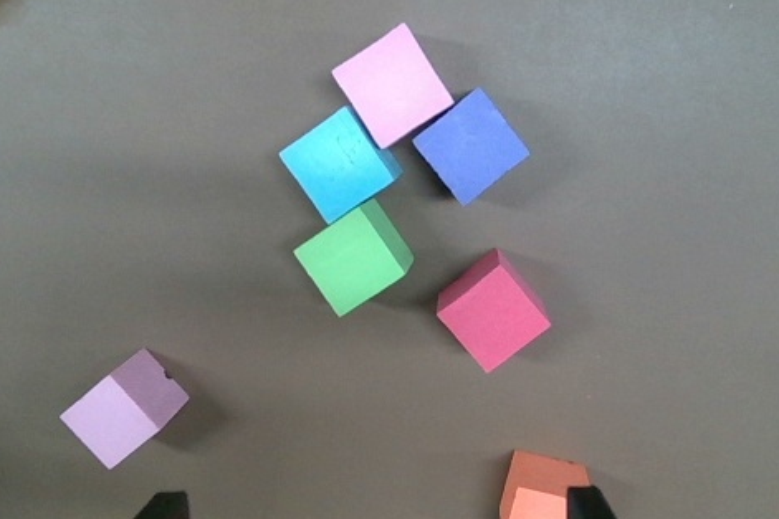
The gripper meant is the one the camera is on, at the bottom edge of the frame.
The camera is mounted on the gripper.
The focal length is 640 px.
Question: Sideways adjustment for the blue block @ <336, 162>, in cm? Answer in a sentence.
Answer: Taken left-right from the claw, the blue block @ <336, 162> is located 4.6 centimeters to the left.

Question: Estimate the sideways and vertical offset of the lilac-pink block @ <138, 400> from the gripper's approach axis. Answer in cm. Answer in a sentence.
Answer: The sideways and vertical offset from the gripper's axis to the lilac-pink block @ <138, 400> is 21.2 centimeters to the left and 8.9 centimeters down.

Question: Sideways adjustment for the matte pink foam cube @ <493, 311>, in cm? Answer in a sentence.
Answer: Taken left-right from the claw, the matte pink foam cube @ <493, 311> is located 6.5 centimeters to the right.

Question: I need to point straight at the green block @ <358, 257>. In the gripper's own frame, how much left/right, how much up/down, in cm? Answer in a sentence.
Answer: In the gripper frame, pointing the fingers straight at the green block @ <358, 257> calls for a shift of 3.2 centimeters to the left and 3.0 centimeters up.

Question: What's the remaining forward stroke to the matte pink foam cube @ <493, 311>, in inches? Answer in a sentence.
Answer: Ignoring sideways offset, the matte pink foam cube @ <493, 311> is ahead of the fingertips along the approach axis by 11.8 inches.

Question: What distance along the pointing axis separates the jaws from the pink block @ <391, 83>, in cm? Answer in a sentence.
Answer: In the gripper's forward direction, the gap from the tips to the pink block @ <391, 83> measures 28.7 centimeters.

